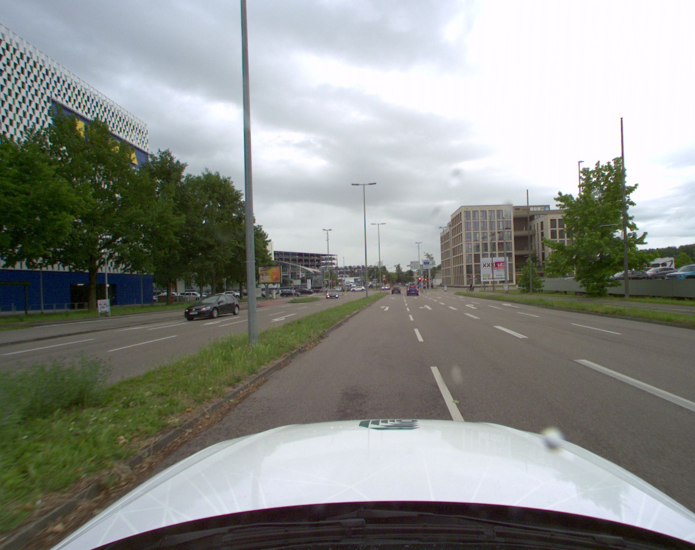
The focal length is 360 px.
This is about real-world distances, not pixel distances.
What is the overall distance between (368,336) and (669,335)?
8540 millimetres

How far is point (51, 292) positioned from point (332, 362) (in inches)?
1947

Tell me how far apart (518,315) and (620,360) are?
416 inches

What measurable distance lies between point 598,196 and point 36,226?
123ft

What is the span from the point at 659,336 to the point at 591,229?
1856 centimetres

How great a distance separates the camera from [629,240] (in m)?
22.9

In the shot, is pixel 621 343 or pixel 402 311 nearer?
pixel 621 343

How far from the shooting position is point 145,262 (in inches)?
1440

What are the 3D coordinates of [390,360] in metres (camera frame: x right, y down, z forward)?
(0.93, 1.73, 7.25)

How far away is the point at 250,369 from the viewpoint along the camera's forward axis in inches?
239

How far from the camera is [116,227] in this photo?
30999 millimetres

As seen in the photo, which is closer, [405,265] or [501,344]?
[501,344]

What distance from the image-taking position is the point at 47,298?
43.7 m

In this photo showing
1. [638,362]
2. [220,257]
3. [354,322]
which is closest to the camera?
[638,362]

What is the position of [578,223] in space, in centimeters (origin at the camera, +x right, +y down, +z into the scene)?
(1763, -385, 2551)

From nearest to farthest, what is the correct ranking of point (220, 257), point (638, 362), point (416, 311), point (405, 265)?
point (638, 362) → point (416, 311) → point (220, 257) → point (405, 265)

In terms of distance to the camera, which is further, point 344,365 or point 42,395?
point 344,365

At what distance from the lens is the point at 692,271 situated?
966 inches

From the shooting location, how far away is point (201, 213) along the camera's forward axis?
44467 mm

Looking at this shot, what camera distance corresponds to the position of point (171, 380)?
575 centimetres

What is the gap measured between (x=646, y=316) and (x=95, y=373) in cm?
1645

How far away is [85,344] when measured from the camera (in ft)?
41.0

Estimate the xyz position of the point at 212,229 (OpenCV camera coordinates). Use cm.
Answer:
(-1566, -528, 4465)
